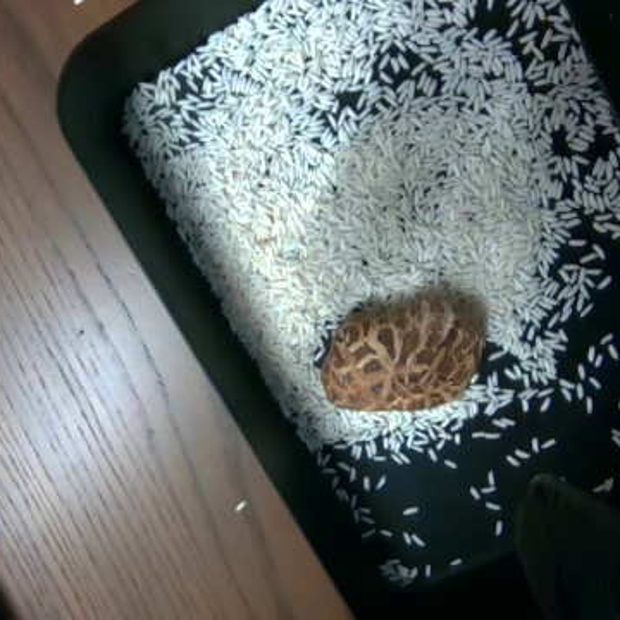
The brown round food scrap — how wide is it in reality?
For the brown round food scrap, the width is 0.043 m.
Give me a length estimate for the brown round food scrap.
The longest visible dimension of the brown round food scrap is 0.064 m.
